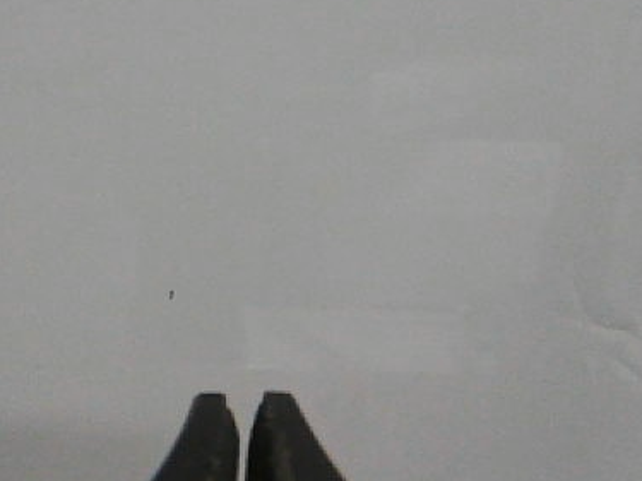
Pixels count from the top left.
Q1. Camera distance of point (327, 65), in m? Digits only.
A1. 0.229

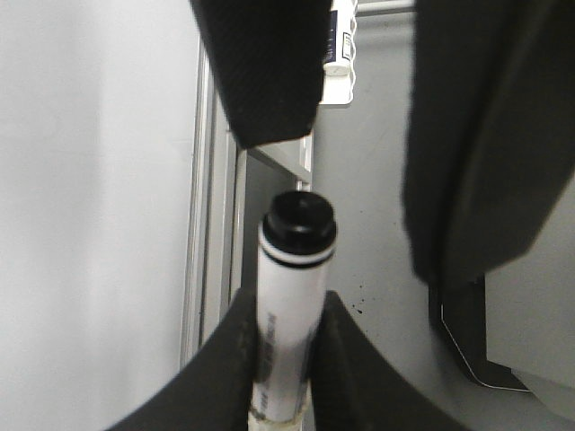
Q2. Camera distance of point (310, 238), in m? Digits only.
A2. 0.084

